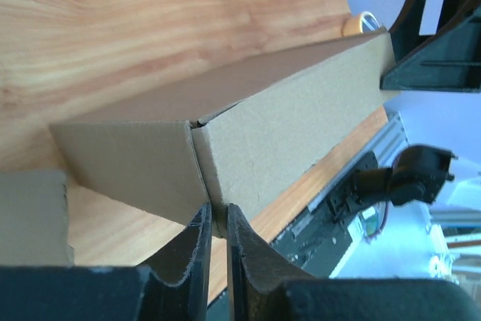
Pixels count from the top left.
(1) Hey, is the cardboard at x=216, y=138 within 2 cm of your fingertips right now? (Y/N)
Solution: N
